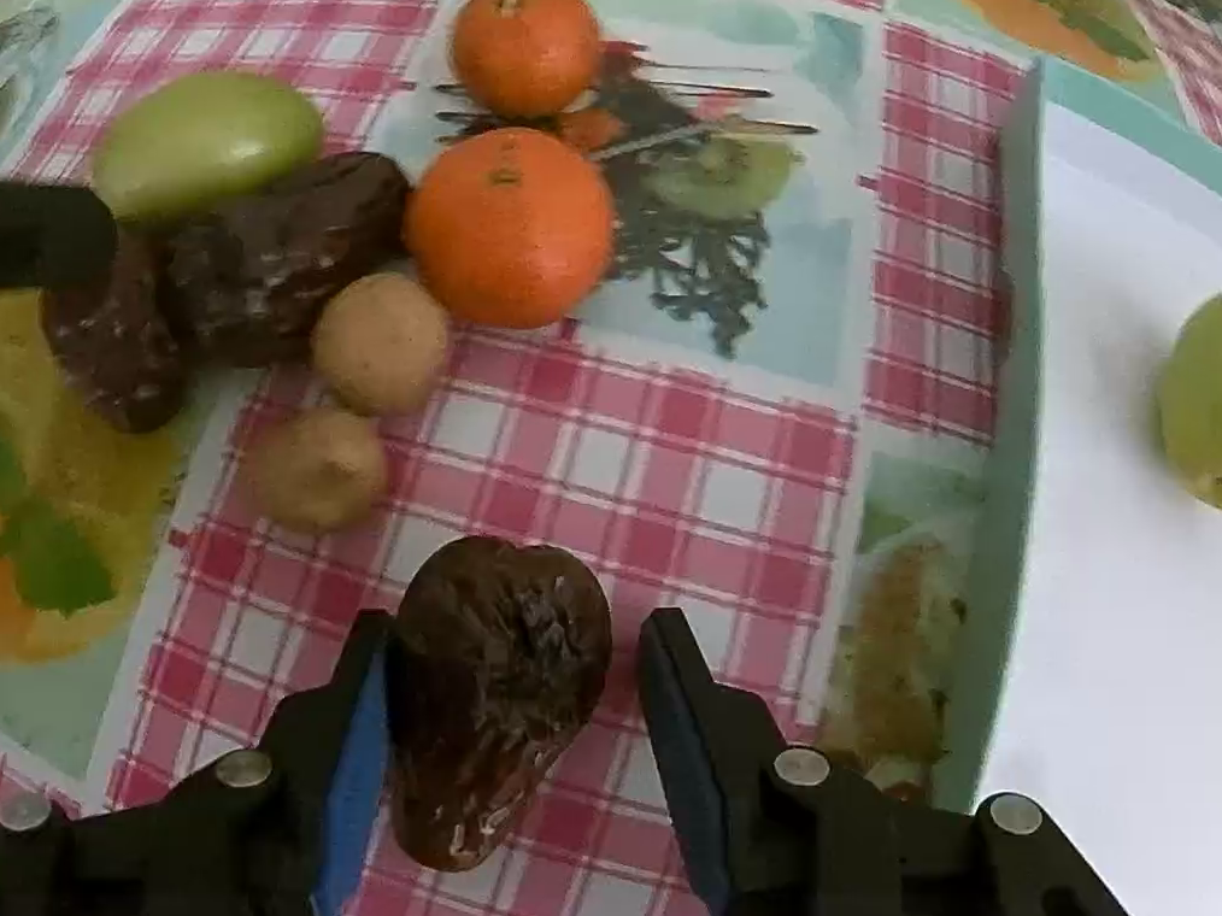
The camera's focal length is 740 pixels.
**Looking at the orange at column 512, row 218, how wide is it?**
3.8 cm

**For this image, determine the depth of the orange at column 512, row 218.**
12.3 cm

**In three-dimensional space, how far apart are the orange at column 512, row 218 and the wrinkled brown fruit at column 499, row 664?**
7.3 cm

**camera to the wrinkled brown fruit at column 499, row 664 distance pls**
9.7 cm

